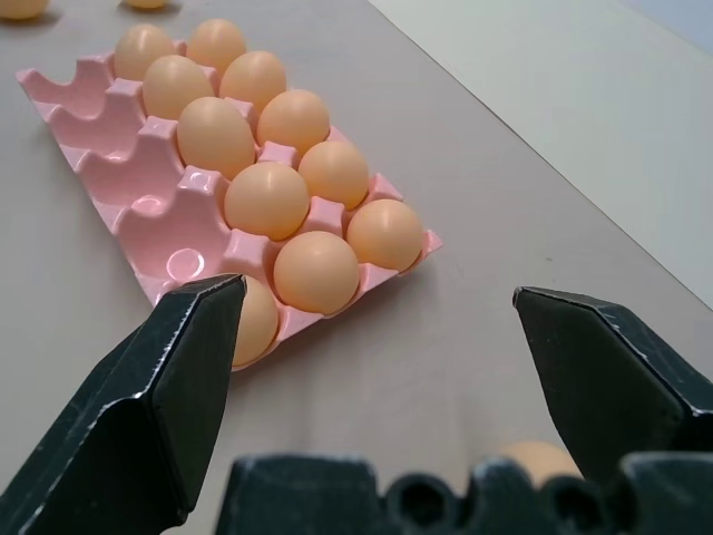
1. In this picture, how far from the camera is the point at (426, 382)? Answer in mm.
Around 206mm
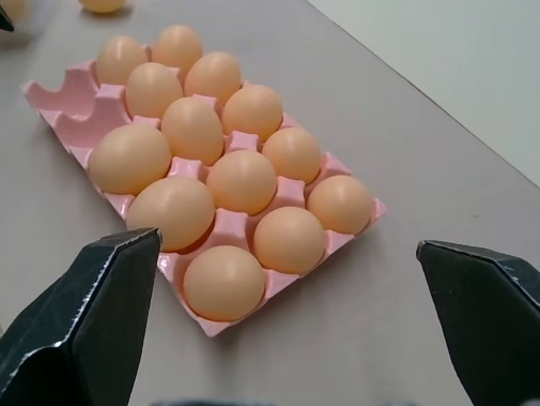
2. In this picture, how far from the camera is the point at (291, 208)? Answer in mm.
Around 240mm
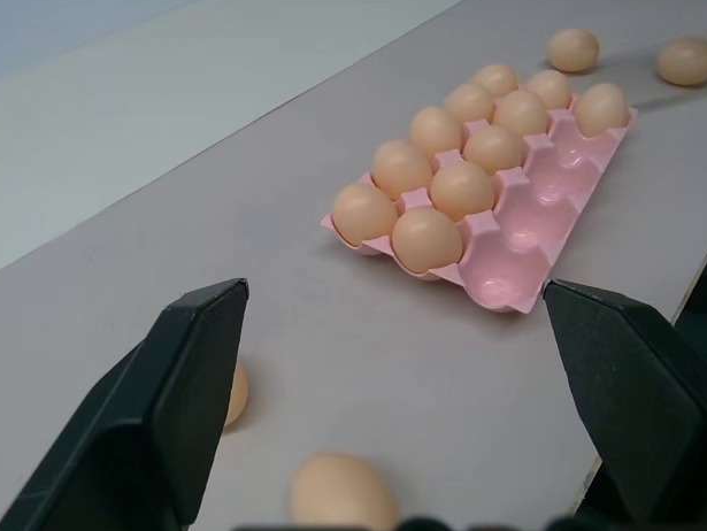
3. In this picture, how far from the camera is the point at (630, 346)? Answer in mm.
Around 73mm
